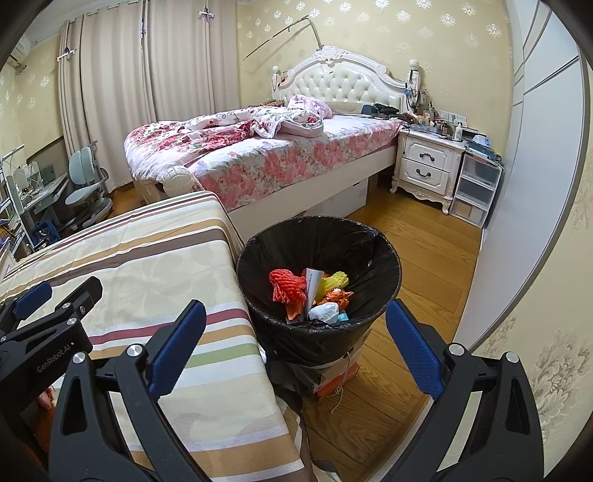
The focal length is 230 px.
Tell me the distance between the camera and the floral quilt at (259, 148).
79.3 cm
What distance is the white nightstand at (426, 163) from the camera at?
145.6 cm
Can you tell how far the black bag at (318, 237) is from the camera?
48.4 cm
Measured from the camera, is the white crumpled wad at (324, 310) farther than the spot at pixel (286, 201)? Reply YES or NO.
NO
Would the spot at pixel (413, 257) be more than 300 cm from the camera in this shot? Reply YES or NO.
NO
